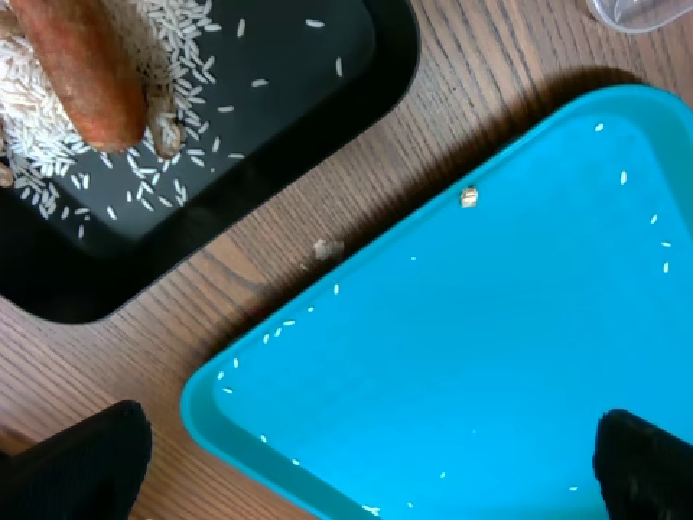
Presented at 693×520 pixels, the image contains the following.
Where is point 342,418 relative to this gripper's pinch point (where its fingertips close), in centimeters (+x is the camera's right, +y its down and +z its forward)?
(-0.7, 6.4, 19.6)

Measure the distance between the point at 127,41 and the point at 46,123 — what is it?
0.05m

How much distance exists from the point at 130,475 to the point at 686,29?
25.4 cm

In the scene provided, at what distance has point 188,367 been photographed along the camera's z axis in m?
0.27

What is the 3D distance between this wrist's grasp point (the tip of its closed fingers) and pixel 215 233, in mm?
120

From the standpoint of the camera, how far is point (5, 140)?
7.60 inches

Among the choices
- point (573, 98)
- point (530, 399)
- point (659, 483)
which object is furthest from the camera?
point (530, 399)

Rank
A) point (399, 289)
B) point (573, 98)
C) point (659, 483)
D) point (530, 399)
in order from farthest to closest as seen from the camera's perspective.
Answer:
point (530, 399) → point (399, 289) → point (573, 98) → point (659, 483)

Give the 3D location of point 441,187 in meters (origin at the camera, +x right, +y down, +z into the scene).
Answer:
(0.045, -0.035, 0.222)

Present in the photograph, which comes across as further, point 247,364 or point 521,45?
point 247,364

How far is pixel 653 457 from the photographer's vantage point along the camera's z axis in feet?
0.24

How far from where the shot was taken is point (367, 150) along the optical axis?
21.2cm

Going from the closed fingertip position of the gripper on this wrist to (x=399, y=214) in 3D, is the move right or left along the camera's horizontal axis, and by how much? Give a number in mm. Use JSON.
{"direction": "right", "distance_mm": 21}

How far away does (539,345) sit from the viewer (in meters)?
0.27

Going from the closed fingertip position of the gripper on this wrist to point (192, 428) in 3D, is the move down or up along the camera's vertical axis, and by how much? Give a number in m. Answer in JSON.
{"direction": "down", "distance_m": 0.060}

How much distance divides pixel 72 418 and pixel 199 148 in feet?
0.62

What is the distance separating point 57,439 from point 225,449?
0.732 ft

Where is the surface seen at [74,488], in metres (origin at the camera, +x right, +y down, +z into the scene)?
(-0.042, 0.036, 0.075)

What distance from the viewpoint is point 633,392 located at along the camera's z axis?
29.8 centimetres

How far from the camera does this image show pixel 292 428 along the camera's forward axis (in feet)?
0.96

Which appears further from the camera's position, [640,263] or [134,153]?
[640,263]

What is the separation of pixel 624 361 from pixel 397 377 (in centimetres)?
14.4

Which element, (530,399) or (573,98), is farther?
(530,399)

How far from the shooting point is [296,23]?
18.1 centimetres

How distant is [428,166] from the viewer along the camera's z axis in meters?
0.22

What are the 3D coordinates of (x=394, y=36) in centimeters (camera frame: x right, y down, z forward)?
(1.8, -8.3, 17.4)

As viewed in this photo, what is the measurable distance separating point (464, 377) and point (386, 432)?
0.06 meters
